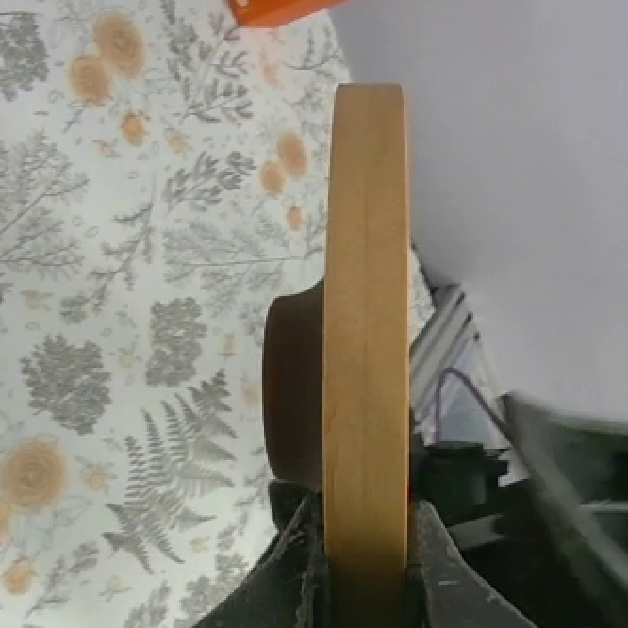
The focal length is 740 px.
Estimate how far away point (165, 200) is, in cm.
51.7
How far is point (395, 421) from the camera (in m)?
0.107
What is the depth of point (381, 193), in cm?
11.0
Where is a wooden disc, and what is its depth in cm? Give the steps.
Location: (366, 421)
Endpoints: (323, 385), (408, 385)
Span in pixels = 408 - 323 = 85 px
Real span ≈ 1.2 cm
Depth = focal length × real span / span in pixels = 740 × 1.2 / 85 = 10.4 cm
